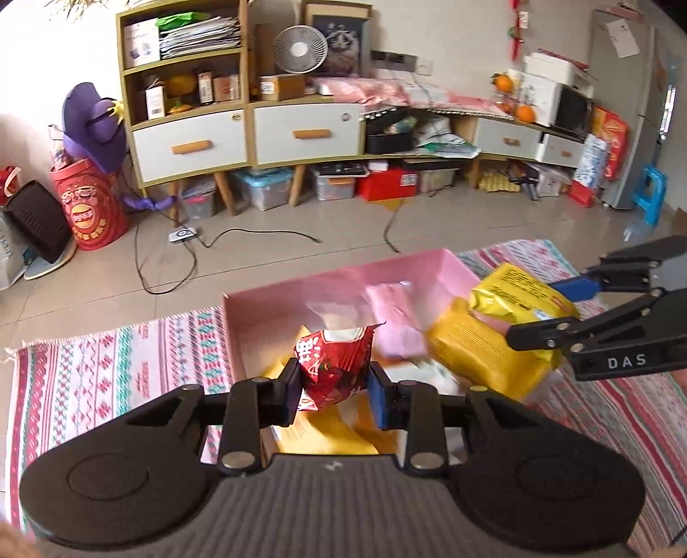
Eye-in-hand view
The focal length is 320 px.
- Estimate how far from the lens the spot at (269, 150) is. Reply in plain English.
- It's about 97.1 cm away.
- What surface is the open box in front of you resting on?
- It is resting on a colourful woven cloth with striped patterns.
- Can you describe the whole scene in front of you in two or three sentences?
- A pink box containing yellow, pink and other packets sits on a patterned woven cloth, with a red packet between my gripper's fingers and another black gripper at the right holding a yellow packet. Behind it is a tiled room with white-drawered furniture, shelves, a small fan and storage boxes. A grey fridge and a blue stool stand at the right.
- Let me know whether the pink box seen at (344, 275) is farther from the camera than 70 cm. Write 1 for yes and 0 for no.
- 0
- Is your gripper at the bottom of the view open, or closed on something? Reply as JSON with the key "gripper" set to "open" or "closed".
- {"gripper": "closed"}
